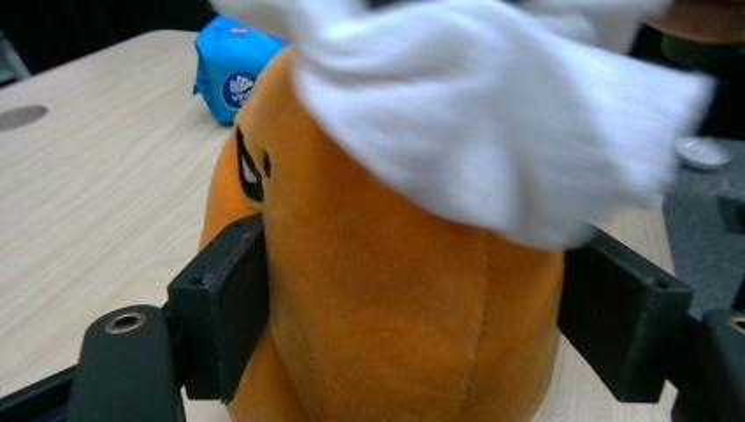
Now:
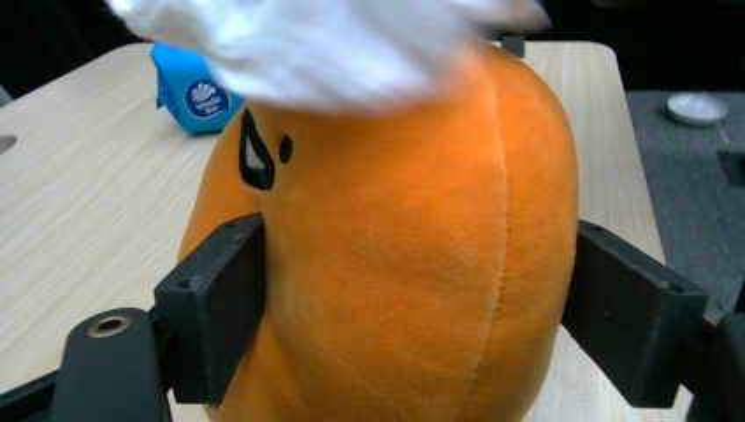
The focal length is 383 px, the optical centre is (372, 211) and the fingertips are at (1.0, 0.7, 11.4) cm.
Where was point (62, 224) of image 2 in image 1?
[89, 198]
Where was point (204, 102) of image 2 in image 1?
[240, 94]
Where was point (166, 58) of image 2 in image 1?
[209, 48]
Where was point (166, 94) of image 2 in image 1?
[203, 82]
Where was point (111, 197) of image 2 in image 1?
[140, 176]
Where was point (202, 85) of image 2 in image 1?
[241, 77]
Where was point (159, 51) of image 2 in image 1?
[202, 40]
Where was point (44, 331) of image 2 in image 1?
[52, 316]
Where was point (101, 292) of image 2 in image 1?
[118, 275]
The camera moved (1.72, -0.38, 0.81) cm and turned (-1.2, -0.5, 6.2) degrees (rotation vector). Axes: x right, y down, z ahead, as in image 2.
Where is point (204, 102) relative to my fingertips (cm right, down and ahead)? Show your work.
Same point in image 1: (240, 94)
Lens distortion: small
With the camera's turn undone = (240, 94) rotated by (1.2, 0.5, -6.2) degrees = (231, 100)
Parallax in x = 231 − 204 = 27 px
Pixels from centre = 231 − 372 = -141 px
Depth = (focal length × move right − pixels from centre × move ahead) ÷ parallax = (383 × 1.72 − (-141) × 0.81) ÷ 27 = (658.76 − (-114.21)) ÷ 27 = 772.97 ÷ 27 = 28.6 cm
Right of the camera = (x − centre x) × depth ÷ focal length = (204 − 372) × 28.6 ÷ 383 = -12.5 cm
Down from the camera = (y − centre y) × depth ÷ focal length = (102 − 211) × 28.6 ÷ 383 = -8.1 cm
Offset = (right, down, depth) − fingertips = (-12.5, -8.1, 28.6) − (1.0, 0.7, 11.4) = (-13.5, -8.8, 17.2) cm
Between the fingers? no
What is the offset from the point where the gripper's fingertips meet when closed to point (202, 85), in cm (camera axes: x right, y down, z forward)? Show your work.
Same point in image 1: (241, 77)
Lens distortion: small
With the camera's turn undone = (241, 77) rotated by (1.2, 0.5, -6.2) degrees = (230, 83)
Parallax in x = 230 − 202 = 28 px
Pixels from centre = 230 − 372 = -142 px
Depth = (focal length × move right − pixels from centre × move ahead) ÷ parallax = (383 × 1.72 − (-142) × 0.81) ÷ 28 = (658.76 − (-115.02)) ÷ 28 = 773.78 ÷ 28 = 27.6 cm
Right of the camera = (x − centre x) × depth ÷ focal length = (202 − 372) × 27.6 ÷ 383 = -12.3 cm
Down from the camera = (y − centre y) × depth ÷ focal length = (85 − 211) × 27.6 ÷ 383 = -9.1 cm
Offset = (right, down, depth) − fingertips = (-12.3, -9.1, 27.6) − (1.0, 0.7, 11.4) = (-13.3, -9.8, 16.2) cm
Between the fingers? no
